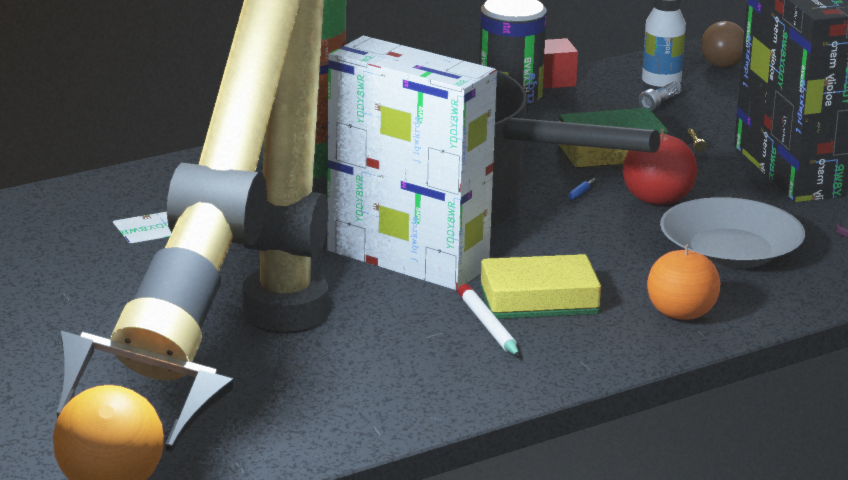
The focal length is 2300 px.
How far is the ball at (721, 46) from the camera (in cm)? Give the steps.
Real span ~ 5.3 cm
Edges: (720, 66), (724, 21)
Apparent span = sqrt((724 - 720)**2 + (66 - 21)**2) = 45 px
Distance = focal length * real span / apparent span = 2300 * 5.3 / 45 = 270.9 cm
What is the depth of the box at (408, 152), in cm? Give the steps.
Real span ~ 21.8 cm
Edges: (404, 273), (413, 48)
Apparent span = sqrt((413 - 404)**2 + (273 - 48)**2) = 225 px
Distance = focal length * real span / apparent span = 2300 * 21.8 / 225 = 222.8 cm
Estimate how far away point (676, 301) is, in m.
2.125
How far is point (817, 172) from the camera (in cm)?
238.9
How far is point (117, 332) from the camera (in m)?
1.757
